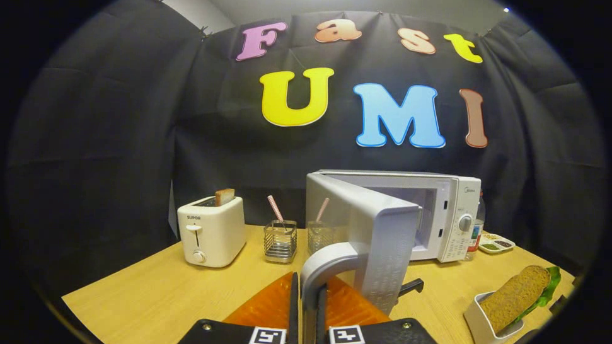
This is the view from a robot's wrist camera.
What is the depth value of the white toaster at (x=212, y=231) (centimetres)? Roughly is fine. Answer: 41 centimeters
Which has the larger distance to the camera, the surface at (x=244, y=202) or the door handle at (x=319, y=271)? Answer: the surface at (x=244, y=202)
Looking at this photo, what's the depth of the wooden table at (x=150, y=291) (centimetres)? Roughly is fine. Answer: 25 centimeters
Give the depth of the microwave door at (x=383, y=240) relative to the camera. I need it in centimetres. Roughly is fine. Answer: 11 centimeters
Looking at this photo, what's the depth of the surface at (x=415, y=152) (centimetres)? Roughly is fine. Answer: 68 centimeters
